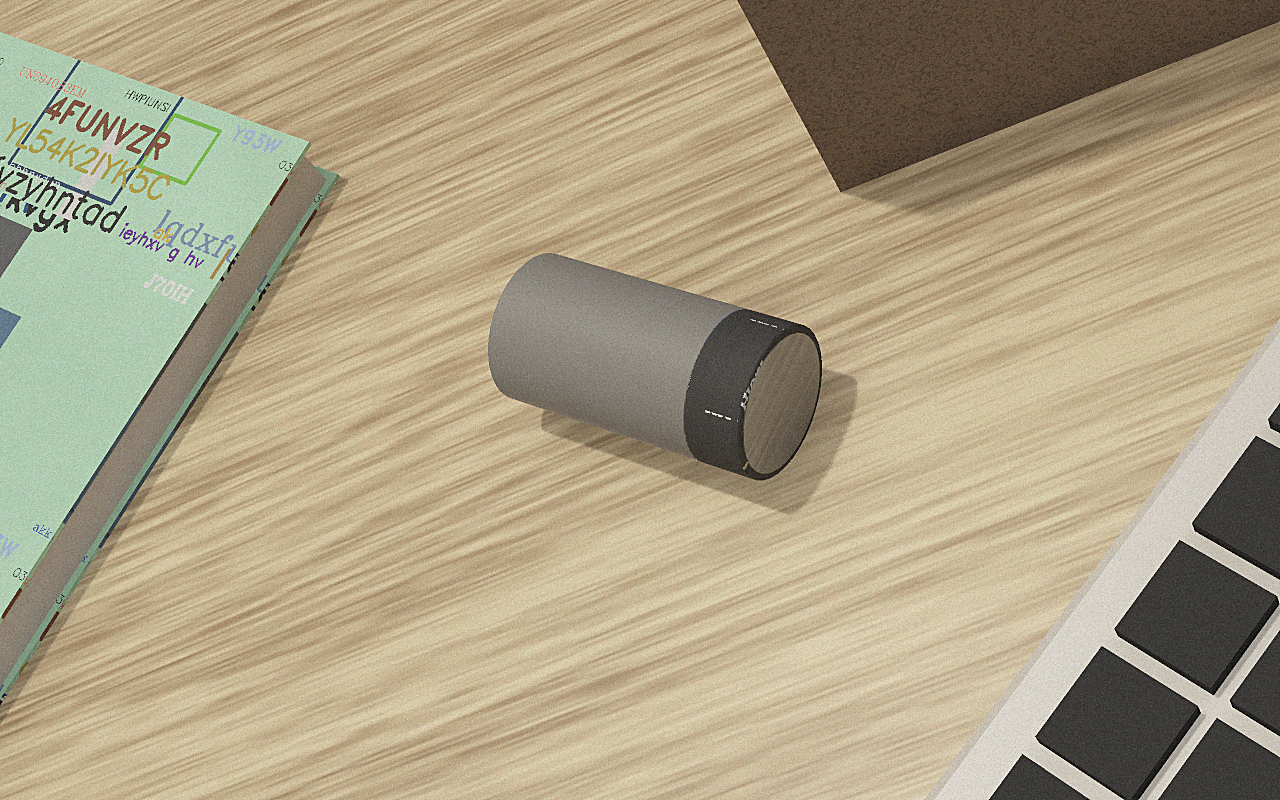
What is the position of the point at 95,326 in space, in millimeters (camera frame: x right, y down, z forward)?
(-103, -14, 405)

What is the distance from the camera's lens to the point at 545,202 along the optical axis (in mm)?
395

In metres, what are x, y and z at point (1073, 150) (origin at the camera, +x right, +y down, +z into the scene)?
(0.073, -0.042, 0.359)

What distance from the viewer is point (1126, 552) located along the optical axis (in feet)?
1.013

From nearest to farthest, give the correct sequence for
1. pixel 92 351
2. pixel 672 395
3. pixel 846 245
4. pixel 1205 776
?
pixel 1205 776
pixel 672 395
pixel 846 245
pixel 92 351

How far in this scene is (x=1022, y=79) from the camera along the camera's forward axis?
356mm

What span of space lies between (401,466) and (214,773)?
62 mm

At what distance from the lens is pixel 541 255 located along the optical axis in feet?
1.187

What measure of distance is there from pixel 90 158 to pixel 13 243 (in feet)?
0.074

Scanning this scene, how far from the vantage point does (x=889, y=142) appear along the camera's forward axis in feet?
1.191

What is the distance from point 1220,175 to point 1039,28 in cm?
3.8

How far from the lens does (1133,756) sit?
0.958 ft

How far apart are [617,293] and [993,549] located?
0.240 feet

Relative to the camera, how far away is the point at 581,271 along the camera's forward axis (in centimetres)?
35.6

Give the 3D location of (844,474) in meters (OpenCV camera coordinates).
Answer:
(0.033, 0.012, 0.347)

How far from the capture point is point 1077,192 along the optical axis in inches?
13.98

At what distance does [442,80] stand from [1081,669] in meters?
0.184

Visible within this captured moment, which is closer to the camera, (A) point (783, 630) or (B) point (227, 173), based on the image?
(A) point (783, 630)

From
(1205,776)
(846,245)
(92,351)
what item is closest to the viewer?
(1205,776)

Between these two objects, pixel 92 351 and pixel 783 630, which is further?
pixel 92 351

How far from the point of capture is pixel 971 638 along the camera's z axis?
0.326m

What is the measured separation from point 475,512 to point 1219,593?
13.1cm

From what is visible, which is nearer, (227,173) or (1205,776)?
(1205,776)
